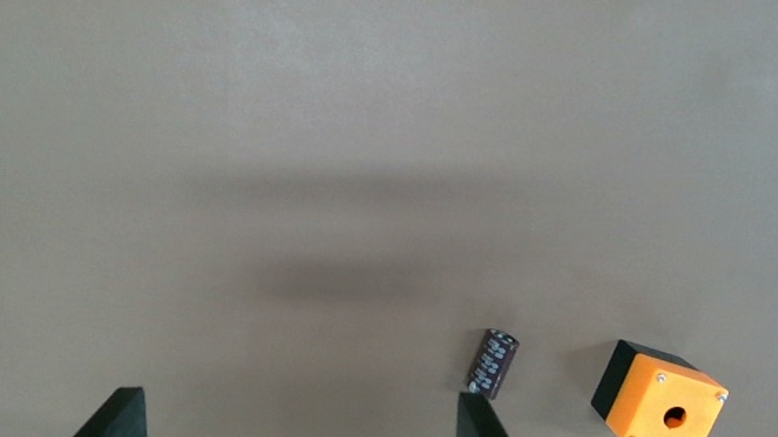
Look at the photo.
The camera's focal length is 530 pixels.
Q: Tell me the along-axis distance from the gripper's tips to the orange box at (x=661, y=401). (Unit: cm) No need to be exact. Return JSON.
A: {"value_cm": 29}
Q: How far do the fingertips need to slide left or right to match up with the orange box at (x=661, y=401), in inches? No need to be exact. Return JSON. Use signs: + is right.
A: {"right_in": 12}
